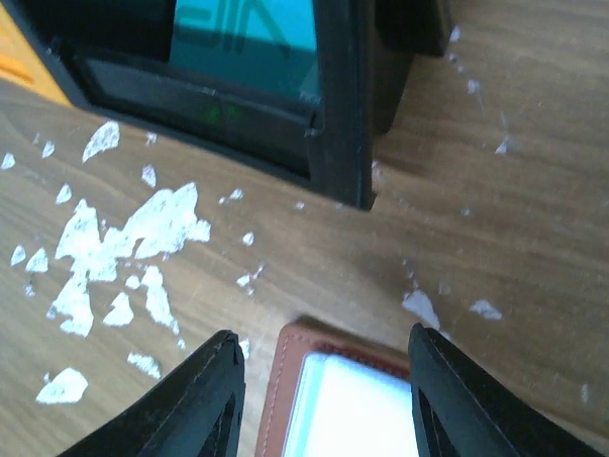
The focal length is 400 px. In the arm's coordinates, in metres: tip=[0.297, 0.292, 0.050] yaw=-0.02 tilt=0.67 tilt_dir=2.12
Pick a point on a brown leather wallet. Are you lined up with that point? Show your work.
Brown leather wallet: pixel (306, 336)
Where the gripper would land if lowered vertically: (372, 324)
Gap right in the image ≈ -0.022 m
Gap up in the image ≈ -0.004 m
Image right, in the arm's axes = (cos(yaw), sin(yaw)) = (cos(-0.02), sin(-0.02)) = (1.000, -0.020)
Image up, in the arm's axes = (-sin(yaw), cos(yaw)) = (0.020, 1.000)
Move = gap right * image right + gap up * image up = -0.022 * (1.000, -0.020) + (-0.004) * (0.020, 1.000) = (-0.022, -0.004) m
Target = tip + move = (0.297, 0.292) + (-0.022, -0.004) = (0.275, 0.288) m
Distance to move = sqrt((-0.022)^2 + (-0.004)^2) = 0.022 m
Lined up (within 0.02 m)? 0.022 >= 0.02, so no
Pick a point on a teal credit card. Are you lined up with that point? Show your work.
Teal credit card: pixel (243, 29)
Where the gripper would land if lowered vertically: (372, 324)
Gap right in the image ≈ -0.041 m
Gap up in the image ≈ 0.105 m
Image right, in the arm's axes = (cos(yaw), sin(yaw)) = (cos(-0.02), sin(-0.02)) = (1.000, -0.020)
Image up, in the arm's axes = (-sin(yaw), cos(yaw)) = (0.020, 1.000)
Move = gap right * image right + gap up * image up = -0.041 * (1.000, -0.020) + 0.105 * (0.020, 1.000) = (-0.039, 0.106) m
Target = tip + move = (0.297, 0.292) + (-0.039, 0.106) = (0.258, 0.398) m
Distance to move = sqrt((-0.039)^2 + 0.106^2) = 0.113 m
Lined up (within 0.02 m)? 0.113 >= 0.02, so no
